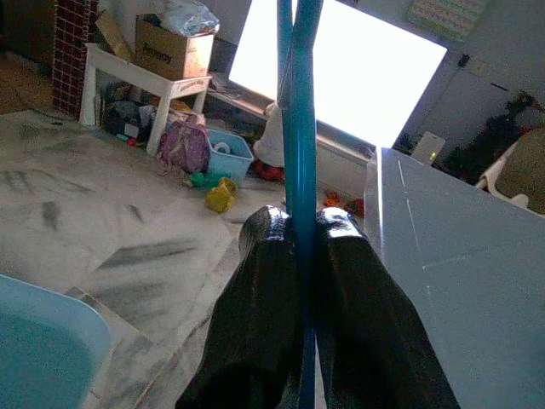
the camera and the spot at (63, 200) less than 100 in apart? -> yes
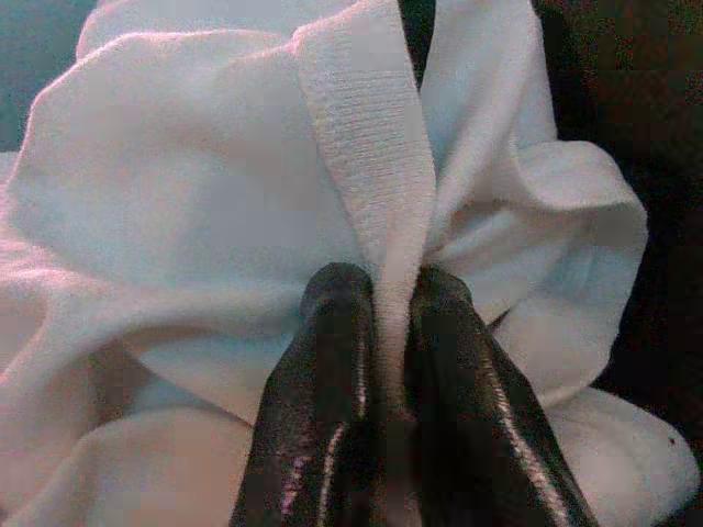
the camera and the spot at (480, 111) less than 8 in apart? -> yes
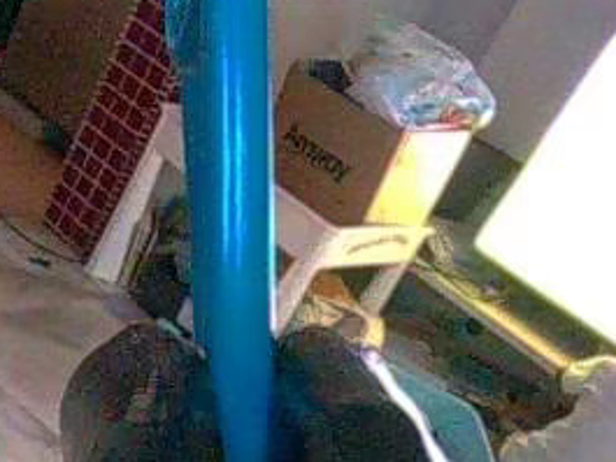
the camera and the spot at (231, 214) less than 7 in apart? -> yes
